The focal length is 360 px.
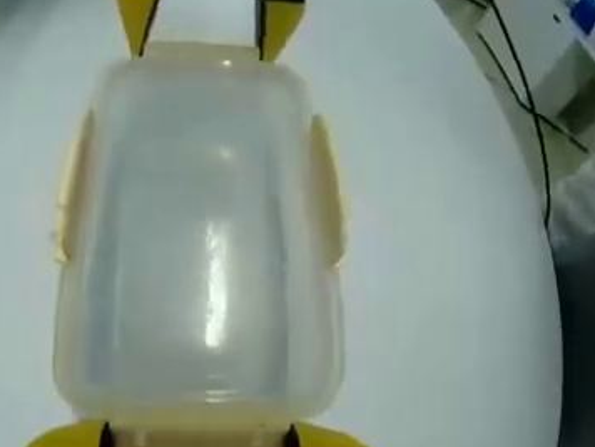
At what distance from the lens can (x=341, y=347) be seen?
19.7cm

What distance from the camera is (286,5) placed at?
0.160m

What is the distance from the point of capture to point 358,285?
22.1cm

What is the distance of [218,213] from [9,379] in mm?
157

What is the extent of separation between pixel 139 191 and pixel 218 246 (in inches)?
2.13

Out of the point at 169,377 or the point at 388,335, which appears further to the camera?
the point at 388,335

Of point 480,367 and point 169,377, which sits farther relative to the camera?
point 480,367

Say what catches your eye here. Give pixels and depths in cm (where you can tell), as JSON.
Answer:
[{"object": "end latch", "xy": [199, 439], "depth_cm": 9.6}, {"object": "clear plastic container", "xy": [203, 248]}]

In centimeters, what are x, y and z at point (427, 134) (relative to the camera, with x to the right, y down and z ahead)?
(12.2, -8.1, 30.2)

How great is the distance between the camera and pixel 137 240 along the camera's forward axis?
170 mm

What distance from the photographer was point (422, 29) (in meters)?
0.400

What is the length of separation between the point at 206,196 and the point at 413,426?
194 mm

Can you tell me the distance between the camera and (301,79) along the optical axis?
0.934 feet

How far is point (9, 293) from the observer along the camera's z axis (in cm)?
15.4

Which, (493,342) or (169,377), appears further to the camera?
(493,342)

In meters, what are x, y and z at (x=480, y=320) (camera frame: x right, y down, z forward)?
(0.147, 0.068, 0.242)

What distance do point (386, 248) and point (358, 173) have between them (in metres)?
0.058

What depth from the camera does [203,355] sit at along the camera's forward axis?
15.7 cm
